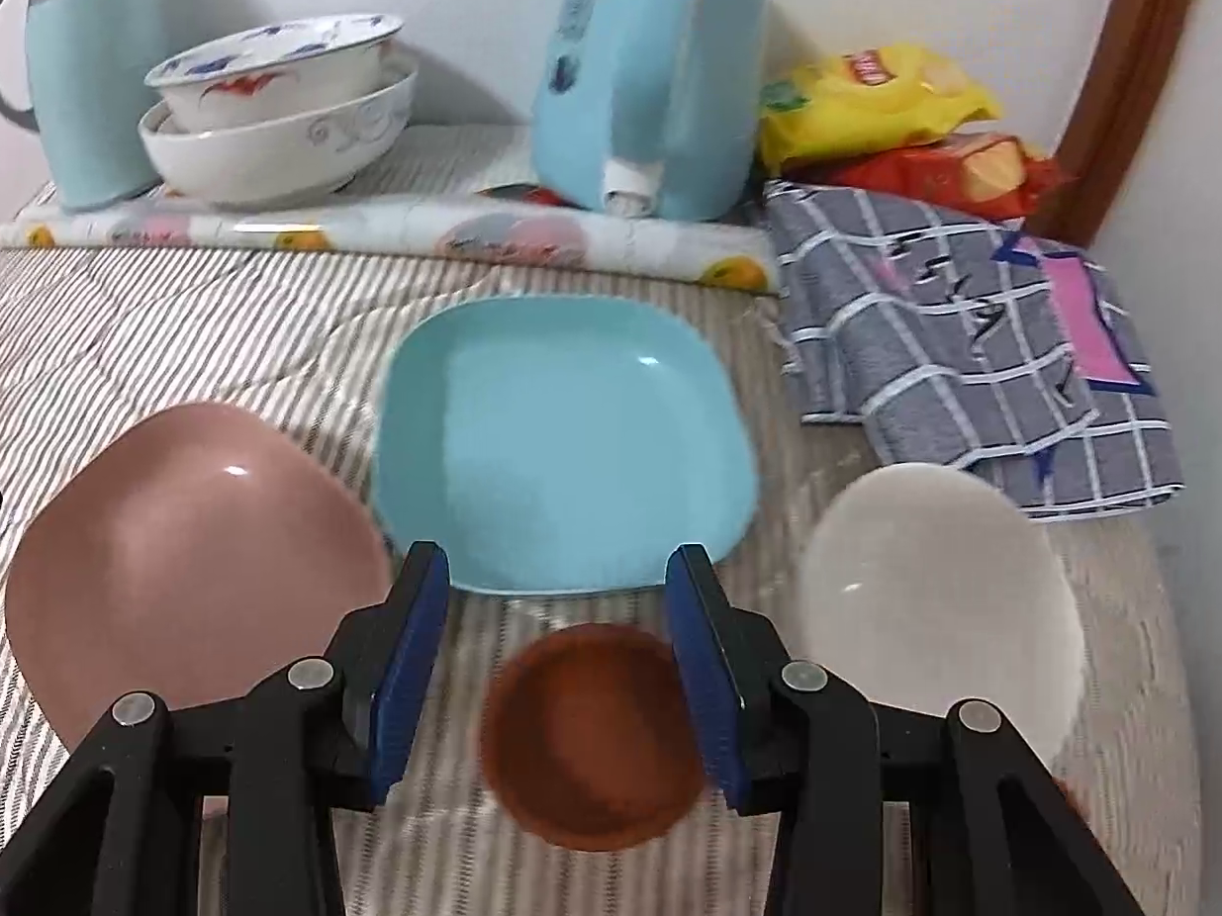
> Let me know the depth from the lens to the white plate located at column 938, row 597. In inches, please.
7.6 inches from the camera.
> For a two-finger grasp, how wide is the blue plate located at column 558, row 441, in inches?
5.6 inches
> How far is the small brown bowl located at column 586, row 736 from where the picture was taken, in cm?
Its depth is about 17.9 centimetres.
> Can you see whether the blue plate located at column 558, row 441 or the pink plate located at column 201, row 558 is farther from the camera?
The blue plate is farther.
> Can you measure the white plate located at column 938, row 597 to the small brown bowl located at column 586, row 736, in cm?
14.2 centimetres
